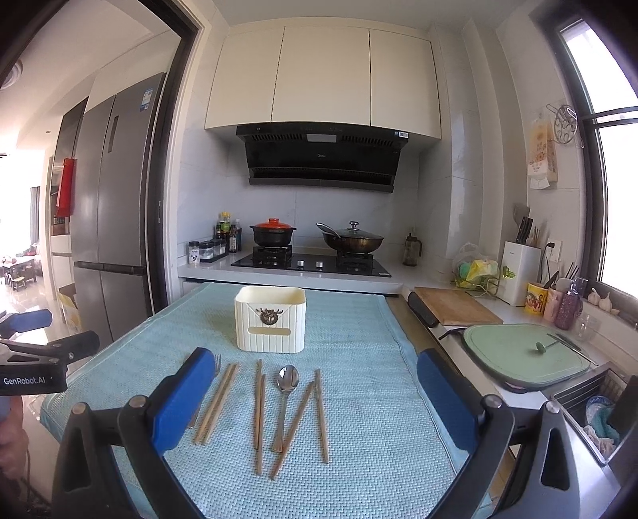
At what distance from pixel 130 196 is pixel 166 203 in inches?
10.46

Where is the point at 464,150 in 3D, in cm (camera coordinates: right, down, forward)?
(70.4, -59.2, 88.7)

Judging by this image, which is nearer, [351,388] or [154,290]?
[351,388]

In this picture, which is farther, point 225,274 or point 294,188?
point 294,188

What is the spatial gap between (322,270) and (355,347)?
22.08 inches

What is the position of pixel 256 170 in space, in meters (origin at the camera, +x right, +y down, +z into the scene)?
(-0.352, -0.630, 1.339)

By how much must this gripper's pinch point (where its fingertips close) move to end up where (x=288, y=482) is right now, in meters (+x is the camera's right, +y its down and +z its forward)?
(-0.035, 0.224, 0.099)

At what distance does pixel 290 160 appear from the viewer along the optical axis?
1.271 metres

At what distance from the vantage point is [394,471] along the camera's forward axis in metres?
0.243

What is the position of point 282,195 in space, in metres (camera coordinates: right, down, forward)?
(-0.207, -0.510, 1.473)

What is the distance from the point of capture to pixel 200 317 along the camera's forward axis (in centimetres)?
68.4

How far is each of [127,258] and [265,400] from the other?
1083 millimetres

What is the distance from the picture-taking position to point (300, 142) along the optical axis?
119.3cm

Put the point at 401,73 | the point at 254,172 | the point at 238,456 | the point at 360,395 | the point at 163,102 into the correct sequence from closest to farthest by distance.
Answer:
the point at 238,456 < the point at 360,395 < the point at 163,102 < the point at 401,73 < the point at 254,172

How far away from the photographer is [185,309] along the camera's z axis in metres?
0.721

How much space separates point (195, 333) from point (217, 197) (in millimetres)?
1049

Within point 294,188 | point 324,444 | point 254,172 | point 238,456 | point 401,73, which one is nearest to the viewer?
point 238,456

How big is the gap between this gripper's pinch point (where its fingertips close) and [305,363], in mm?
416

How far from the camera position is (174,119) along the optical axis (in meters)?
0.787

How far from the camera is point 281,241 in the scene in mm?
1240

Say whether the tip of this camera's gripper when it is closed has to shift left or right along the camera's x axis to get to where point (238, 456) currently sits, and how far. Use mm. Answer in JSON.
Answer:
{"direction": "left", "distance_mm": 107}

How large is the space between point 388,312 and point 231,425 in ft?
2.106

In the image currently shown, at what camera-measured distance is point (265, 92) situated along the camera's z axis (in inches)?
38.60

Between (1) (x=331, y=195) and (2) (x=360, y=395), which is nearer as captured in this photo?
(2) (x=360, y=395)

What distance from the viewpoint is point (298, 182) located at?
4.508ft

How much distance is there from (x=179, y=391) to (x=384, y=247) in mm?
1523

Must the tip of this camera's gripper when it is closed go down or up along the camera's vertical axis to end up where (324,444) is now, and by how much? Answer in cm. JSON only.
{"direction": "down", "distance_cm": 20.7}
